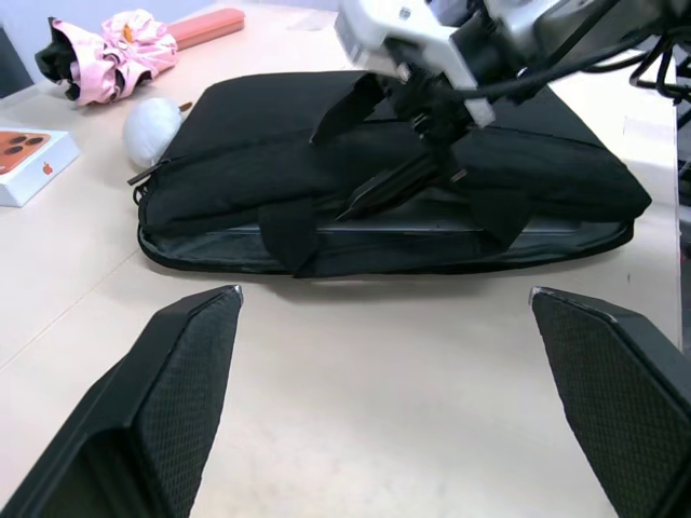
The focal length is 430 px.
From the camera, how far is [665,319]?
251 millimetres

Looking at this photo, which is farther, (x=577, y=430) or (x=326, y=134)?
(x=326, y=134)

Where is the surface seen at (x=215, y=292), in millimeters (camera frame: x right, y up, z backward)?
(-28, -7, -92)

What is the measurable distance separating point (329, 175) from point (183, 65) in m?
0.456

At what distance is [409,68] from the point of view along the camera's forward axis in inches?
8.85

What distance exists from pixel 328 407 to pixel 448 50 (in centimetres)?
20.2

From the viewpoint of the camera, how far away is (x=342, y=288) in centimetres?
29.6

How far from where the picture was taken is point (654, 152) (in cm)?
37.5

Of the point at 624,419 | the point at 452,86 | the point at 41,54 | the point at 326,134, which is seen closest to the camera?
the point at 624,419

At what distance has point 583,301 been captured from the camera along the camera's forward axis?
0.085 meters

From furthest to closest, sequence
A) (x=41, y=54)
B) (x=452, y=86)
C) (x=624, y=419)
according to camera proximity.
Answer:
1. (x=41, y=54)
2. (x=452, y=86)
3. (x=624, y=419)

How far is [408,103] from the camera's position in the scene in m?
0.241

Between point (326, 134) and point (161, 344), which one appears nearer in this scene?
point (161, 344)

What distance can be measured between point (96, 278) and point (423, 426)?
10.70 inches

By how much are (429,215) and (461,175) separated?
3.3 cm

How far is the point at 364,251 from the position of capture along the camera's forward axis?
285 mm

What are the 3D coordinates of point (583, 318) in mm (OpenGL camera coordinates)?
(46, -12, -81)

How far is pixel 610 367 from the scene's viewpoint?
0.072m

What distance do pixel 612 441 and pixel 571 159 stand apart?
0.286 metres

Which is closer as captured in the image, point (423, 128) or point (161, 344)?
point (161, 344)

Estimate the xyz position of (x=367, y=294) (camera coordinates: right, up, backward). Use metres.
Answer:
(0.015, -0.024, -0.289)

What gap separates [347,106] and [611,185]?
195 mm

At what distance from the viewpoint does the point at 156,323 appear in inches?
2.95
